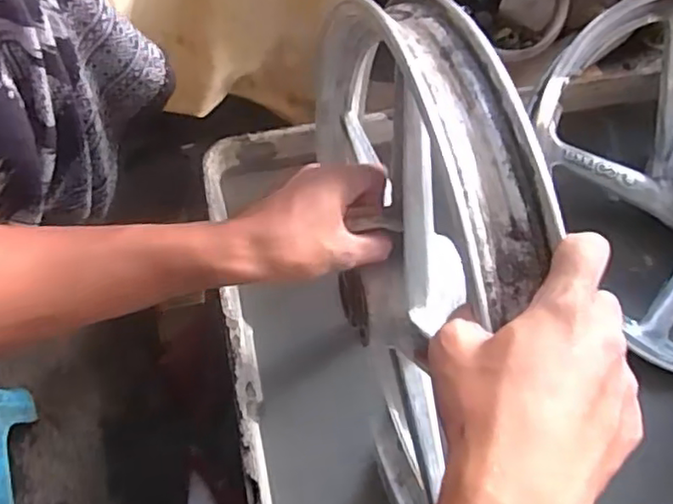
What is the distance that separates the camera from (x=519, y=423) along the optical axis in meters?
0.24

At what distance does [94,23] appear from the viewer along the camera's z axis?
45.3cm

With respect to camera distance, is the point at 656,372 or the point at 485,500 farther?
the point at 656,372

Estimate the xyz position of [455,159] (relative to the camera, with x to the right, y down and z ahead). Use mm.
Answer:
(60, -47, 319)

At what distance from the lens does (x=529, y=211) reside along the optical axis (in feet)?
1.03

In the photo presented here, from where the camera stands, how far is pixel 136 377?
2.418ft

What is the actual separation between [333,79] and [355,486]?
0.40m

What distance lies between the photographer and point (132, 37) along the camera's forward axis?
0.49m

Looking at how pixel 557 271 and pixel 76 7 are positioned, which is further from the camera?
pixel 76 7

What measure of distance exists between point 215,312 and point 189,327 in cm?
3.4

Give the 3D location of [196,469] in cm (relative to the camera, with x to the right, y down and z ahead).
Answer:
(-14.9, 23.2, 68.9)

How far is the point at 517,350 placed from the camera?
26.2 centimetres

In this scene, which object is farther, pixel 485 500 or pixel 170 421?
pixel 170 421

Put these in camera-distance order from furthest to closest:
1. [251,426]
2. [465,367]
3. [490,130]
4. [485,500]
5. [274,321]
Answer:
[274,321]
[251,426]
[490,130]
[465,367]
[485,500]

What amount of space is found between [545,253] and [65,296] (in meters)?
0.27

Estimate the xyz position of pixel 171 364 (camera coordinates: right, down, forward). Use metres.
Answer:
(-0.187, 0.127, 0.729)

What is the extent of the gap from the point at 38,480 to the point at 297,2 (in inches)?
23.14

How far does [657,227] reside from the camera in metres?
0.72

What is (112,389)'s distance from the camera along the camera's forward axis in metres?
0.73

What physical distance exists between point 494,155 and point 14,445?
62.9cm

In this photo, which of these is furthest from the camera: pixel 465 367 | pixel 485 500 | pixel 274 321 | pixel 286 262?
pixel 274 321

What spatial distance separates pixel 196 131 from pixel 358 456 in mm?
419

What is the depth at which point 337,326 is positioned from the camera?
0.69 meters
